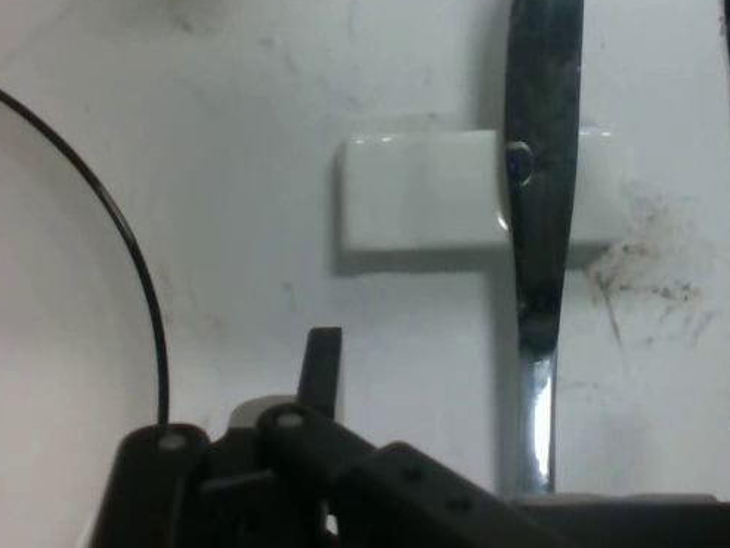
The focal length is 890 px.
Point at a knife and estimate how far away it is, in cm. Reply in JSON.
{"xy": [541, 133], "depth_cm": 21.6}
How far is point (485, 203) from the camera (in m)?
0.22
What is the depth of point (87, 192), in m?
0.23
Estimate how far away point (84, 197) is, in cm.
23.3
